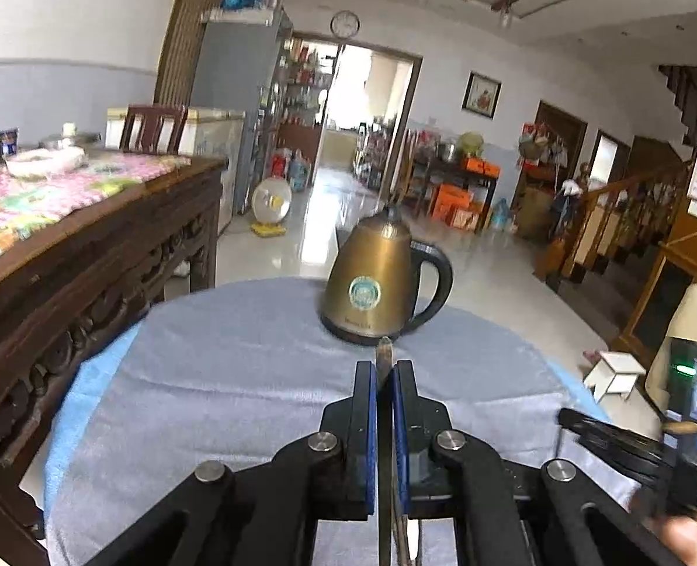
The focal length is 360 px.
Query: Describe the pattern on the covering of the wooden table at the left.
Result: Colorful floral pattern
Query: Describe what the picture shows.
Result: A gripper reaches over a cloth-covered table with a gold-brown kettle on it, in a home with a carved wooden table, a staircase and a doorway behind.
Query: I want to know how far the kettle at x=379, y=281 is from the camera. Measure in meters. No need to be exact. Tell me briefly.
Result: I'd say 0.6 m.
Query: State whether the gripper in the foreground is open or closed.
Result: Nearly closed
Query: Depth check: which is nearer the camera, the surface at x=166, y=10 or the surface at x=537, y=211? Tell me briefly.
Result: Going with the surface at x=166, y=10.
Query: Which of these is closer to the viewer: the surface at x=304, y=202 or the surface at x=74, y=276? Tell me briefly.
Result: The surface at x=74, y=276, it seems.
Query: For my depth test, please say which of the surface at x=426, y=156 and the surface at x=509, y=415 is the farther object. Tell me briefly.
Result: Farther: the surface at x=426, y=156
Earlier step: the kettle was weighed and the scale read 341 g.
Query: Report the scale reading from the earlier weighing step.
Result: 341 g
